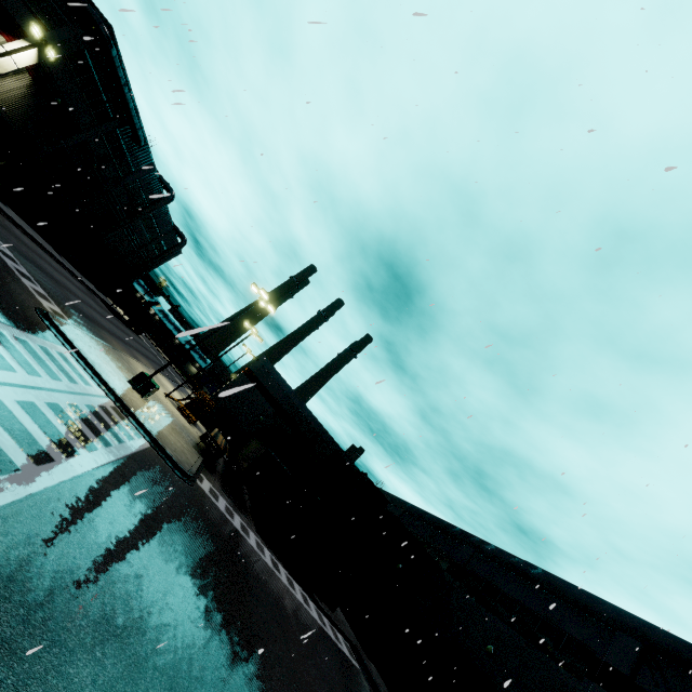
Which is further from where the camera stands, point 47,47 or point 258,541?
point 47,47

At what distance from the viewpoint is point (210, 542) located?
43.8 ft

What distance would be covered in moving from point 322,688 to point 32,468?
12.3m

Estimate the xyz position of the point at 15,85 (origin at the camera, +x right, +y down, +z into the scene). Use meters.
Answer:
(-25.00, -19.68, 26.19)

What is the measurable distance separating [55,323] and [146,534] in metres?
12.3

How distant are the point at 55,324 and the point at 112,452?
8.64m

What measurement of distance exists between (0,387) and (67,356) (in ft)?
25.5

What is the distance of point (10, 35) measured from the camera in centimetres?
2478

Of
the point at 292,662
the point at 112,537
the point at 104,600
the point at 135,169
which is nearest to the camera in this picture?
the point at 104,600

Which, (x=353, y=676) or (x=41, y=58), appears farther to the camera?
(x=41, y=58)

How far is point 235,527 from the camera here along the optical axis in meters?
18.8

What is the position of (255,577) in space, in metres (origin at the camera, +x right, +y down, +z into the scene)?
(-3.94, 10.13, 15.12)

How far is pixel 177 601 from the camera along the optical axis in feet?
26.8

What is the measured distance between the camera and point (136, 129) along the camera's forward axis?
34625 mm

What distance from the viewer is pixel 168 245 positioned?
60094 mm

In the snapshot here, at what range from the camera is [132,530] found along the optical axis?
8781 mm

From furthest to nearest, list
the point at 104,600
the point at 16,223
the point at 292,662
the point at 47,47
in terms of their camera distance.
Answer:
1. the point at 16,223
2. the point at 47,47
3. the point at 292,662
4. the point at 104,600

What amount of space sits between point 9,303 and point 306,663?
58.2 feet

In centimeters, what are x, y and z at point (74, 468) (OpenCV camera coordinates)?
(-669, 302, 852)

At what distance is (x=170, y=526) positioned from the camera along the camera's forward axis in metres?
11.1

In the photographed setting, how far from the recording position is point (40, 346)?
510 inches

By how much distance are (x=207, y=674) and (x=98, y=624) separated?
2922 mm

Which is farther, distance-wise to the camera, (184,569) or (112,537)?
(184,569)
